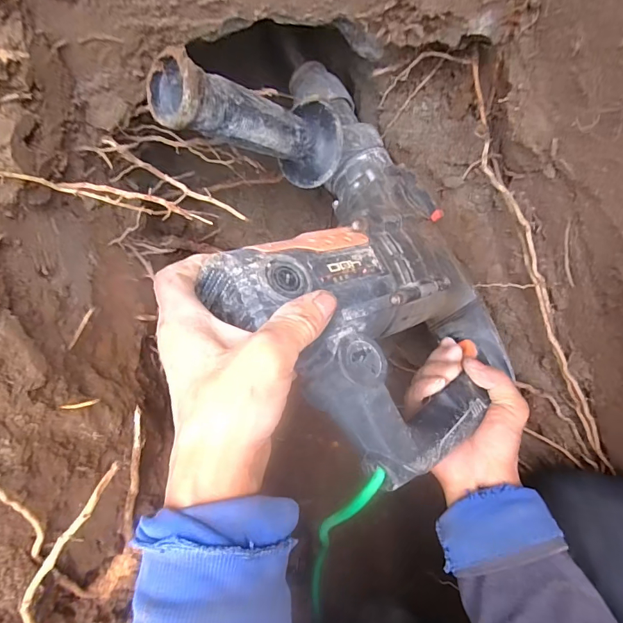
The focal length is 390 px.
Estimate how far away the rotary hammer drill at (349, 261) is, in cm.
29.7
